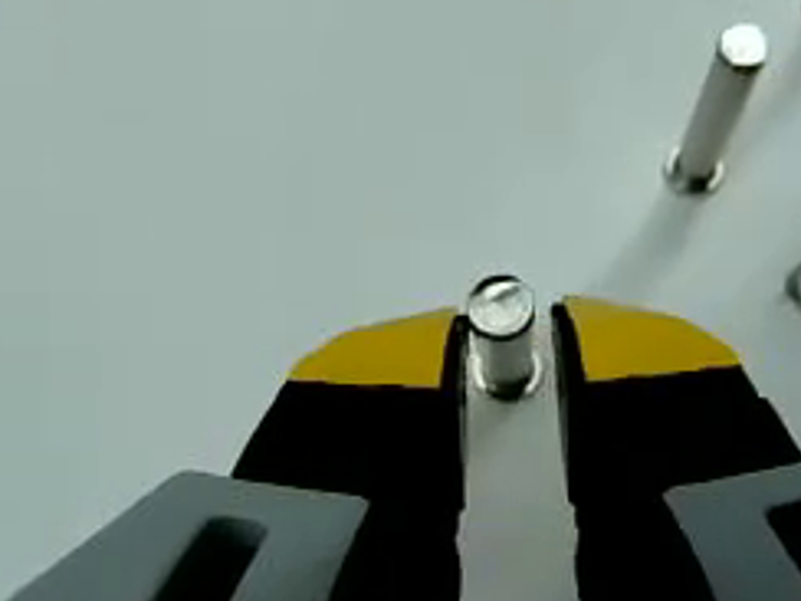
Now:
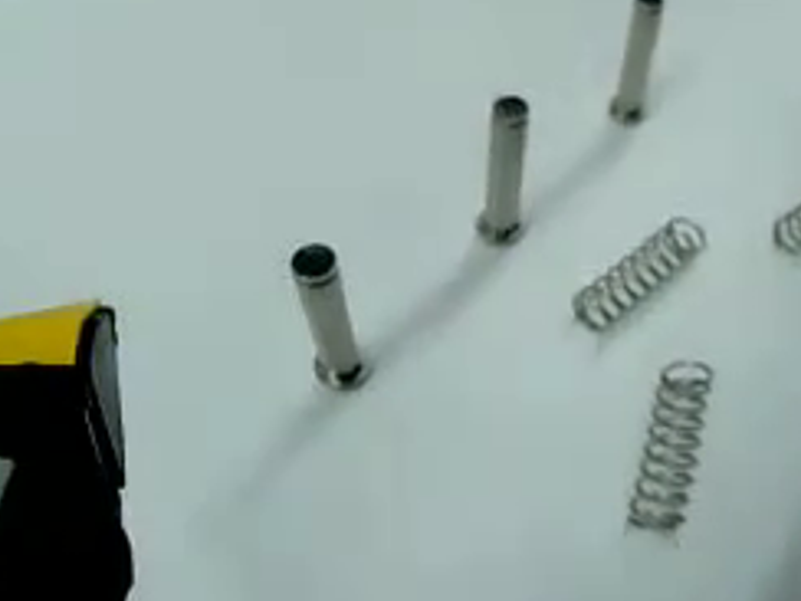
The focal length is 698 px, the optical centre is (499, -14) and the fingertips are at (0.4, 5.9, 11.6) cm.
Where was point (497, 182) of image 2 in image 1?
[705, 125]
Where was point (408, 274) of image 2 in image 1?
[596, 234]
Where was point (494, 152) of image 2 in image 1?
[708, 94]
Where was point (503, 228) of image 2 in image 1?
[700, 175]
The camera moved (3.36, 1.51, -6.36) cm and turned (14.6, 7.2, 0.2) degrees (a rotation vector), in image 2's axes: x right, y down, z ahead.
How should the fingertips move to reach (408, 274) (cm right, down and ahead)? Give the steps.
Match in image 1: (596, 234)
Lens distortion: significant, but it mostly cancels in the depth
Corrected for the turn = (596, 234) rotated by (-14.6, -7.2, -0.2) degrees = (516, 455)
Parallax in y = 455 - 274 = 181 px
Pixels from centre = 455 - (-14) = 469 px
Depth = (focal length · move down - pixels from centre · move ahead) / parallax = (698 · 1.51 - 469 · (-6.36)) / 181 = (1053.98 - (-2982.84)) / 181 = 4036.82 / 181 = 22.3 cm
Right of the camera ≈ -3.1 cm
Down from the camera ≈ 9.9 cm
Offset = (right, down, depth) - fingertips = (-3.1, 9.9, 22.3) - (0.4, 5.9, 11.6) = (-3.5, 4.0, 10.7) cm
Between the fingers? no
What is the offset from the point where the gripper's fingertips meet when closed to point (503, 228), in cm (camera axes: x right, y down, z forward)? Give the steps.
Match in image 1: (700, 175)
Lens distortion: small
Corrected for the turn = (700, 175) rotated by (-14.6, -7.2, -0.2) degrees = (625, 375)
Parallax in y = 375 - 228 = 147 px
Pixels from centre = 375 - (-14) = 389 px
Depth = (focal length · move down - pixels from centre · move ahead) / parallax = (698 · 1.51 - 389 · (-6.36)) / 147 = (1053.98 - (-2474.04)) / 147 = 3528.02 / 147 = 24.0 cm
Right of the camera ≈ 0.2 cm
Down from the camera ≈ 8.7 cm
Offset = (right, down, depth) - fingertips = (0.2, 8.7, 24.0) - (0.4, 5.9, 11.6) = (-0.2, 2.8, 12.4) cm
Between the fingers? no
